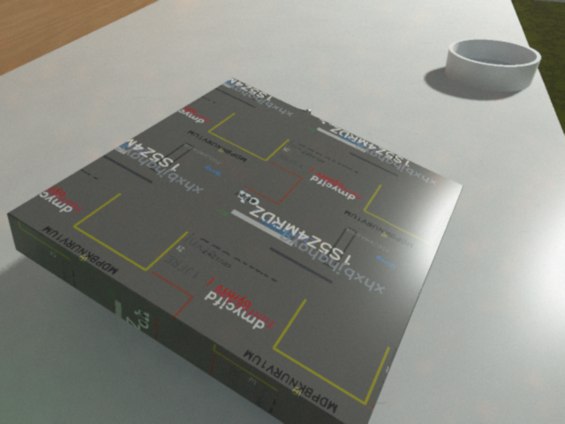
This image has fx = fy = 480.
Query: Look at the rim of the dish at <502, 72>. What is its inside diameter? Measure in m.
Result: roughly 0.080 meters
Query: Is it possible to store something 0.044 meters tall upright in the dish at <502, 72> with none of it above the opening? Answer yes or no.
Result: no
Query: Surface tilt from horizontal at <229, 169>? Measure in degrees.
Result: roughly 13 degrees
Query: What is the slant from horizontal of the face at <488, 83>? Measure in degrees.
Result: roughly 87 degrees
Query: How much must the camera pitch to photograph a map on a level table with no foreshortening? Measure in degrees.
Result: roughly 53 degrees
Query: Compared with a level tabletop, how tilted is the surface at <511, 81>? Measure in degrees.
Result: roughly 87 degrees
